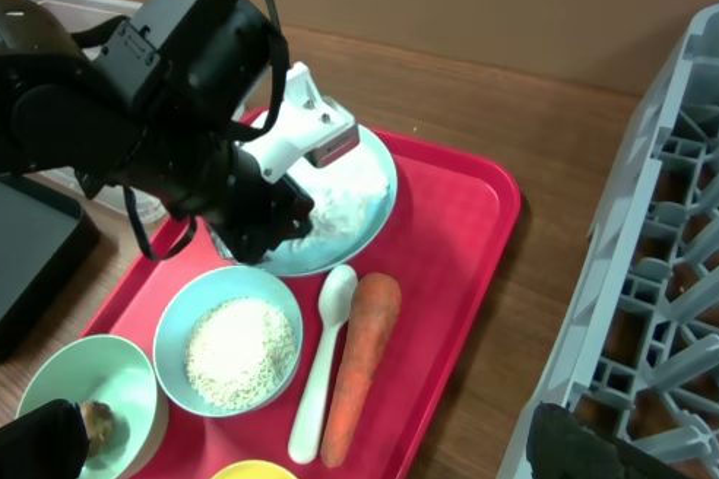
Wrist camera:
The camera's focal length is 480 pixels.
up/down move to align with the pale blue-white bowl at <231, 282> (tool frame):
down: 11.6 cm
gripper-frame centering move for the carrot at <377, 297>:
right: 5.4 cm, down: 10.9 cm
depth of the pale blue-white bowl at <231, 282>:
39.6 cm
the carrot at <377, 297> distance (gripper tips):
26.9 cm
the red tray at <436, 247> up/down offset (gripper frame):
down: 9.5 cm
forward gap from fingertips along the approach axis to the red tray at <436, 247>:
30.2 cm
